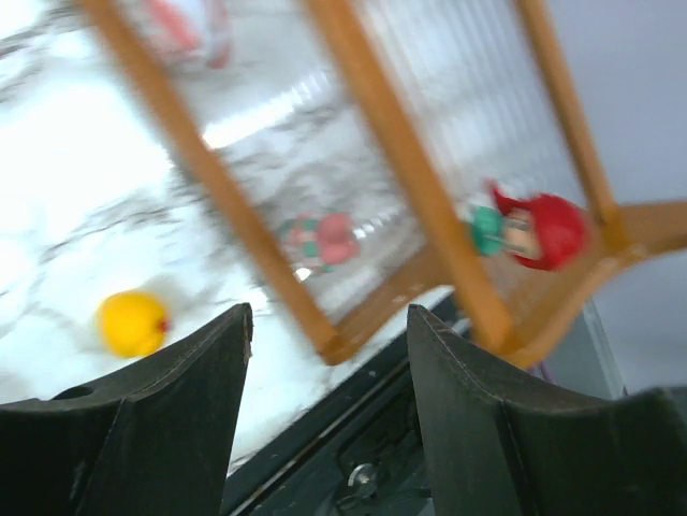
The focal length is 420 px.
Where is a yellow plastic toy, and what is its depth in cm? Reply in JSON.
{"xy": [132, 317], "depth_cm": 23.1}
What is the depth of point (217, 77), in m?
0.299
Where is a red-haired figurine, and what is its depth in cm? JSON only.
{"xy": [544, 231], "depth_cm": 18.2}
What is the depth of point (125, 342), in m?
0.230
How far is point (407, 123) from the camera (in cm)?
19.1
